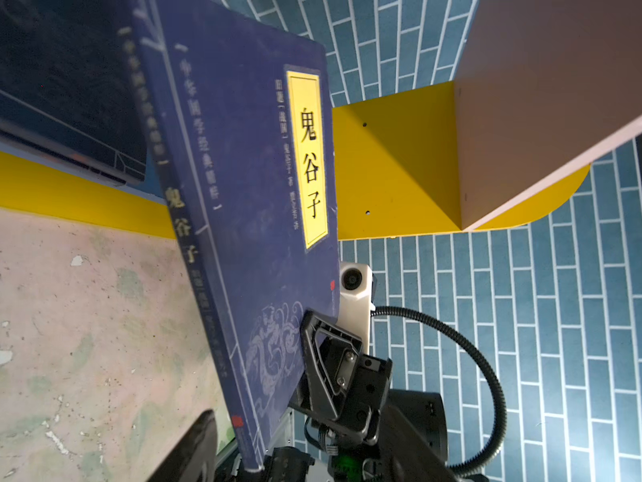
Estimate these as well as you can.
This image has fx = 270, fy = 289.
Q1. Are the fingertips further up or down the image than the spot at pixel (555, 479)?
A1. up

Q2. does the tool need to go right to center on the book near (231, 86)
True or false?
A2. false

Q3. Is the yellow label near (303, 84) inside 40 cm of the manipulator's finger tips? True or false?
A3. true

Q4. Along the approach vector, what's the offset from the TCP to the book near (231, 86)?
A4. 0.053 m

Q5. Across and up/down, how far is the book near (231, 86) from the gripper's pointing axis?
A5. left by 0.022 m, then up by 0.097 m

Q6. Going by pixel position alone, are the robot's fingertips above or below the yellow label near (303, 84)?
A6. below

